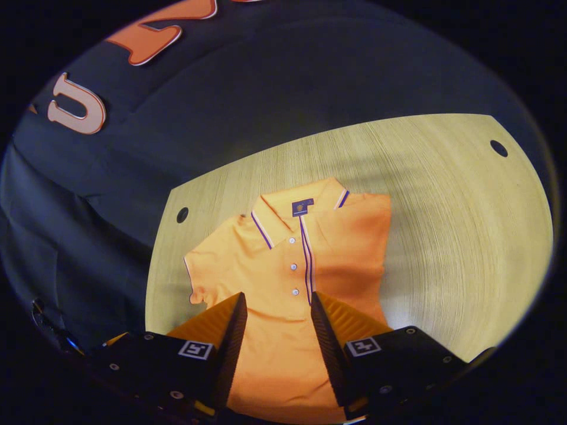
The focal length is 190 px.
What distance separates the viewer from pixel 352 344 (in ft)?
0.207

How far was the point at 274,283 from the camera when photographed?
0.280m

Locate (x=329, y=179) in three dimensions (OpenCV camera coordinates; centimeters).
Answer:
(8.2, -6.7, 32.4)

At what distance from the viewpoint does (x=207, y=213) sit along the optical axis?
1.481 feet

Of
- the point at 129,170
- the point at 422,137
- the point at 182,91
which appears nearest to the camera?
the point at 182,91

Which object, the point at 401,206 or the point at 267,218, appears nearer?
the point at 401,206

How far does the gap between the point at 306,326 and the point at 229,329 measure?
7.00 inches

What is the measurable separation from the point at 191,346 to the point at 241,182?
42.2cm

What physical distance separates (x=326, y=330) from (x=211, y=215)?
0.410 metres

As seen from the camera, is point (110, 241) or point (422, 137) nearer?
point (422, 137)

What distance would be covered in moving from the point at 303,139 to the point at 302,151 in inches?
2.02

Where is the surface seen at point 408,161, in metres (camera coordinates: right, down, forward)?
(0.230, -0.107, 0.282)

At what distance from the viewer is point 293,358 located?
0.195 metres

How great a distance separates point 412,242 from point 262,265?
241 millimetres

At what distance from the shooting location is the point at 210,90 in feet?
0.864

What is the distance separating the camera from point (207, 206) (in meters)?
0.467

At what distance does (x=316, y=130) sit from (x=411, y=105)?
0.248m

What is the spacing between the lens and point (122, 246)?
59.3 cm

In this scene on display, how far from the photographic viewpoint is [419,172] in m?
0.262

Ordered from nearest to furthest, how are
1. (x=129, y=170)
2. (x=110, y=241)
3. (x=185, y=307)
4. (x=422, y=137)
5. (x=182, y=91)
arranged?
(x=182, y=91)
(x=422, y=137)
(x=185, y=307)
(x=129, y=170)
(x=110, y=241)

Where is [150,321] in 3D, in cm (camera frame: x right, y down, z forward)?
(-37.8, 35.8, 35.9)

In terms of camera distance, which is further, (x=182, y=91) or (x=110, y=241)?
(x=110, y=241)

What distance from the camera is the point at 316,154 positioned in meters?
0.385
